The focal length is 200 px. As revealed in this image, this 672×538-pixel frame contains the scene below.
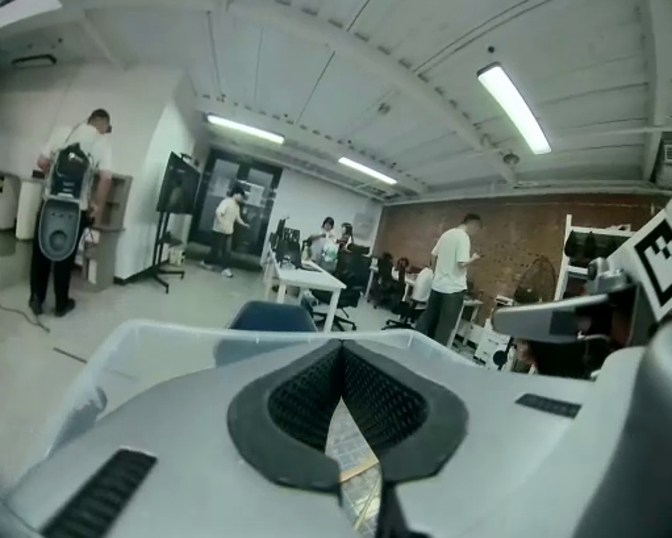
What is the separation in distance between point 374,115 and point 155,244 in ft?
10.986

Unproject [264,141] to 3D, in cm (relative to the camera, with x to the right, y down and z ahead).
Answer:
(-142.6, -248.6, 329.6)

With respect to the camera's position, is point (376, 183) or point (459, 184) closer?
point (459, 184)

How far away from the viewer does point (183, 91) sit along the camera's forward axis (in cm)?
160.6

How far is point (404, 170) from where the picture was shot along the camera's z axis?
3568 mm

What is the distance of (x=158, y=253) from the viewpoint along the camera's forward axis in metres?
2.306

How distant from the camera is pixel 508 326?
14.5 cm

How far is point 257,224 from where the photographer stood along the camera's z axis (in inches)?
173.71

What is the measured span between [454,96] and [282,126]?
2542 mm

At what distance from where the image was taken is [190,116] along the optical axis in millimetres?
2100

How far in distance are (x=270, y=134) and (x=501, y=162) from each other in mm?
3333

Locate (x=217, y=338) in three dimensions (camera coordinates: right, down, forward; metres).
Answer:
(-0.188, 0.116, 0.288)

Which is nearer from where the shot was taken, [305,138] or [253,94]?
[253,94]

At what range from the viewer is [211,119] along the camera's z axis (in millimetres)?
2008

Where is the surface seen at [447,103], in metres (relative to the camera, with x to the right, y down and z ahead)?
(1.175, -1.684, 1.456)

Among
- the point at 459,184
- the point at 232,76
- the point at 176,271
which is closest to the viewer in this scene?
the point at 232,76

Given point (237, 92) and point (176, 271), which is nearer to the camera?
point (237, 92)

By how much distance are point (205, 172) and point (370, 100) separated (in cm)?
389.7

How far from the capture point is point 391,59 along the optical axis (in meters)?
1.135

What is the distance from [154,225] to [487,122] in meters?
4.469

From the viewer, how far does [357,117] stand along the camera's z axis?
222.8cm

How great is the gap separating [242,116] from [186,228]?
263.8cm

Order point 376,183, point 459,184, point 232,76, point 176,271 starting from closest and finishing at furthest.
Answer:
point 232,76 → point 176,271 → point 459,184 → point 376,183
